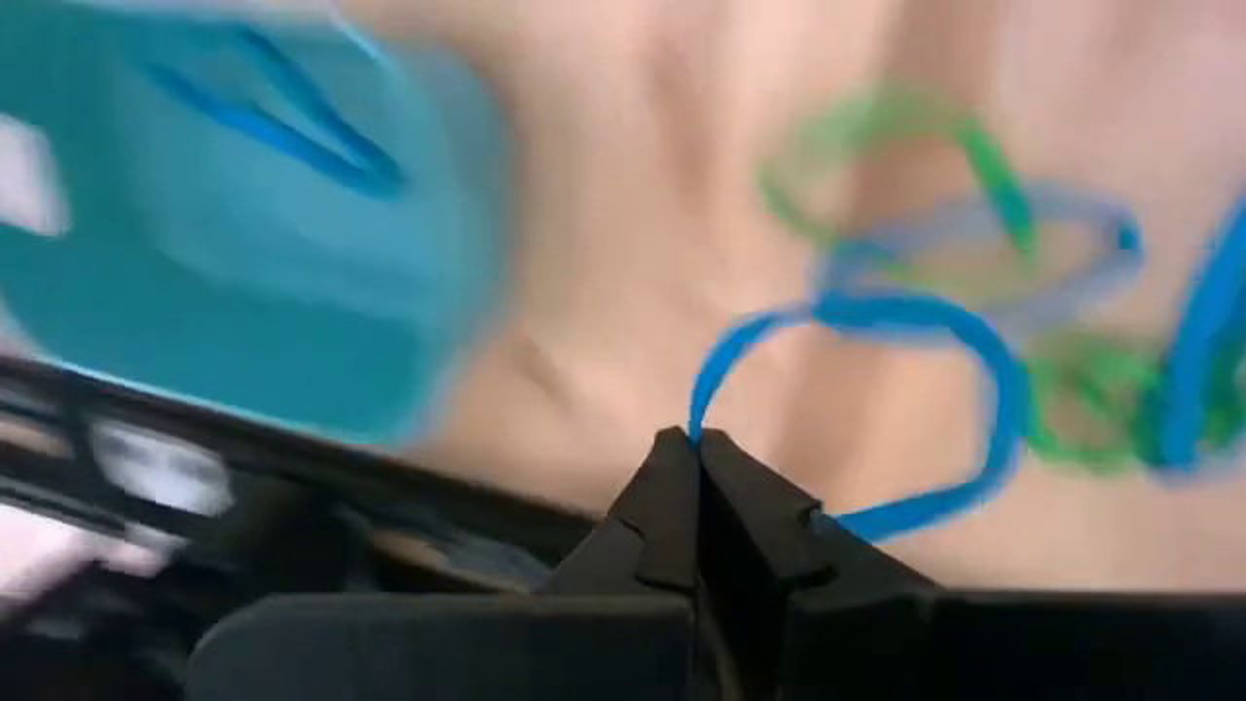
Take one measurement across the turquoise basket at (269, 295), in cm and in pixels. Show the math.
Actual size ≈ 14.0 cm
Opposite edges: (68, 207), (504, 251)
Apparent size = √((504 - 68)² + (251 - 207)²) = 438 px
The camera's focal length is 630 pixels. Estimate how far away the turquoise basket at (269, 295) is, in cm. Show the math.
Distance = focal length · actual size / apparent size = 630 · 14.0 / 438 = 20.1 cm
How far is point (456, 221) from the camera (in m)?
0.20
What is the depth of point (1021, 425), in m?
0.18
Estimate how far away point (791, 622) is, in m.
0.06
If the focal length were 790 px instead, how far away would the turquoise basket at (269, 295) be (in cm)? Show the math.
Distance = focal length · actual size / apparent size = 790 · 14.0 / 438 = 25.3 cm
